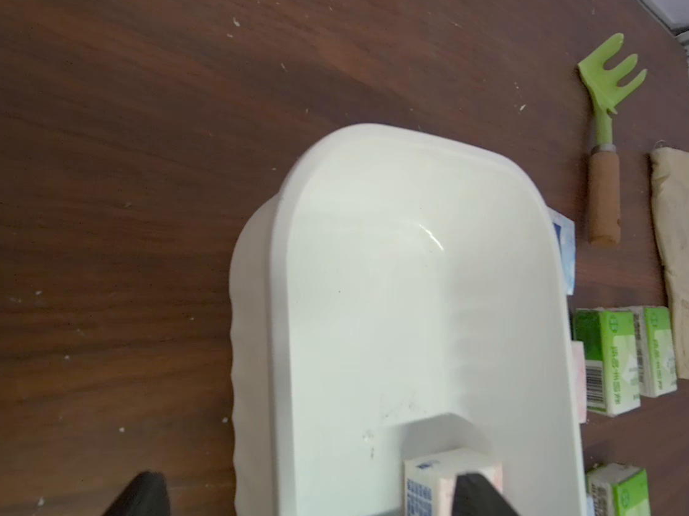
The real-world distance between point (508,420) and point (608,141) is approximately 29.8cm.
Straight-line distance, point (248,53) to point (450,25): 16.9cm.
Between point (6,165) and point (668,334), the object deeper in the scene is point (668,334).
Between point (650,458) and point (450,25), the greater distance from the camera belongs to point (650,458).
As far as I can tell, point (248,53) is 19.3cm from the camera.
In this photo, of point (608,141) and point (508,420), the more distant one is point (608,141).
A string stretched from point (668,334) to point (6,165) would measure 50.0cm.
